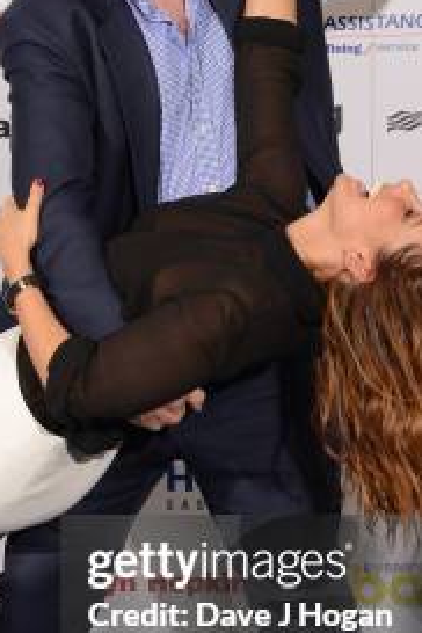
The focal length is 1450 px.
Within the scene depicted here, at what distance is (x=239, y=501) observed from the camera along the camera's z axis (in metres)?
2.88

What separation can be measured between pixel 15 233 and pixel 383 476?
0.80 meters

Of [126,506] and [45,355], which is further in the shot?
[126,506]

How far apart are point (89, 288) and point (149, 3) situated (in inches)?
24.0

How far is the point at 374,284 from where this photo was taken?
2.54 meters

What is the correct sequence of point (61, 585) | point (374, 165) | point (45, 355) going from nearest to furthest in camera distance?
point (45, 355) < point (61, 585) < point (374, 165)

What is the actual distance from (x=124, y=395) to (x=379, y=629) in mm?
1638

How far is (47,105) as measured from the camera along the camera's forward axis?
2.71 meters

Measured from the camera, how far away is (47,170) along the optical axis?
2686 millimetres

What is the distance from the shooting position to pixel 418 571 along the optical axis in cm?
371

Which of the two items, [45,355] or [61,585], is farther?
[61,585]

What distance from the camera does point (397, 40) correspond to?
3.35 m

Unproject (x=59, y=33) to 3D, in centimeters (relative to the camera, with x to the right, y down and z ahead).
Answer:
(-29, -53, 274)

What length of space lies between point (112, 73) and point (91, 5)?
0.14 meters

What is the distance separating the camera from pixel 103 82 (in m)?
2.76

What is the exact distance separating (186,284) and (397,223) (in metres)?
0.38

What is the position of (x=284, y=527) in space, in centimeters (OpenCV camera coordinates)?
(14, 42, 287)

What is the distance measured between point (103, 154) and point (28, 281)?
347 mm

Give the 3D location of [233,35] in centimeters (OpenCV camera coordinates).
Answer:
(4, -54, 283)

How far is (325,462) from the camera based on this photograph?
2.93 m

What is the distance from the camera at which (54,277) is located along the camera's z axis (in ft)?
8.61

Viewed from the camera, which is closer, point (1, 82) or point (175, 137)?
point (175, 137)

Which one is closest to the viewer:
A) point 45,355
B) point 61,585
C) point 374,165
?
point 45,355
